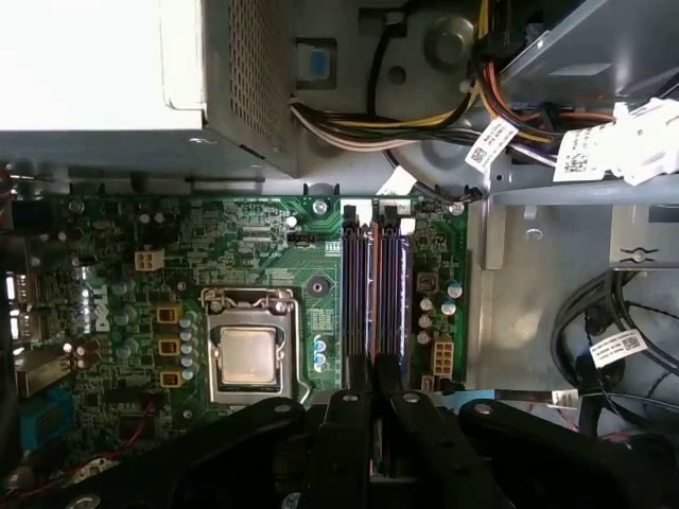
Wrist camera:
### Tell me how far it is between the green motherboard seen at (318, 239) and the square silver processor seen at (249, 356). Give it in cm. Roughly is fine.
7 cm.

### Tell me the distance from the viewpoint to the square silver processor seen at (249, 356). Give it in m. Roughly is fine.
0.23 m.

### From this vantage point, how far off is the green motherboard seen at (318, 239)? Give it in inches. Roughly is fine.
9 in.

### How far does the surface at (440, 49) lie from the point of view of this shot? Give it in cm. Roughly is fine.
22 cm.

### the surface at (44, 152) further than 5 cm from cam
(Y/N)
Y.

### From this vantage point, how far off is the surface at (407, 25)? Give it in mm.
221 mm.

